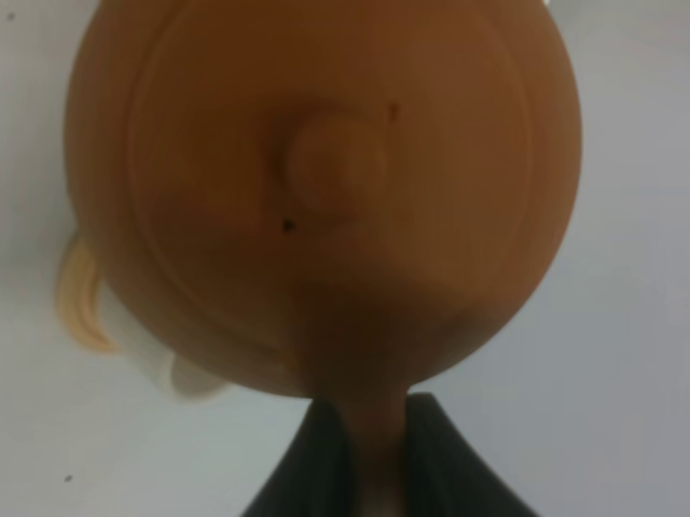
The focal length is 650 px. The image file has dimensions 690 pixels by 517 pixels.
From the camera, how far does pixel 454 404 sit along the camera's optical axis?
431 millimetres

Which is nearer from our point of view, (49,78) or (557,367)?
(49,78)

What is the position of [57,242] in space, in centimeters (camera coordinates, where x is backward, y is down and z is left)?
(-18.6, -0.6, 8.1)

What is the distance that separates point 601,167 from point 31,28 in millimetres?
324

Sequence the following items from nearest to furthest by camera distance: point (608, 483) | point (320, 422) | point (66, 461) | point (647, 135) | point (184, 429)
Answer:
point (320, 422) < point (66, 461) < point (184, 429) < point (647, 135) < point (608, 483)

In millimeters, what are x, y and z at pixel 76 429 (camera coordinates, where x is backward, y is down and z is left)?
(-237, 60, 96)

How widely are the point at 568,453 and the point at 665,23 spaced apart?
272 mm

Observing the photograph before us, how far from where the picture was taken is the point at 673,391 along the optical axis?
42.7 centimetres

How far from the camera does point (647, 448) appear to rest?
439 millimetres

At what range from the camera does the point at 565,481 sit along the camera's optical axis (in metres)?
0.45

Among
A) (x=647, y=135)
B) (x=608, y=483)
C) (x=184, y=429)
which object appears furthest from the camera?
(x=608, y=483)

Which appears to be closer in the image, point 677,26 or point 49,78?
point 49,78

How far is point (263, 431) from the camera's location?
1.237 ft

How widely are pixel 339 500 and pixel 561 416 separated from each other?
0.37 meters

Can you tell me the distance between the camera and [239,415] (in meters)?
0.34

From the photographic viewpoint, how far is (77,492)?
10.20 inches

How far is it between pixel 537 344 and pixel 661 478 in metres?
0.14

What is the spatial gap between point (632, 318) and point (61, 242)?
345 mm

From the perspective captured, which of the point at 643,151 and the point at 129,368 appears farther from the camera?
the point at 643,151

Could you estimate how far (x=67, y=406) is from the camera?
0.743 feet

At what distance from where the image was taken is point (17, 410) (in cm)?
20.8

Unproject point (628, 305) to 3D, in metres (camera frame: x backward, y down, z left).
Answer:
(-0.406, 0.027, -0.177)

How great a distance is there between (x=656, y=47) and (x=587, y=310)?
6.17 inches
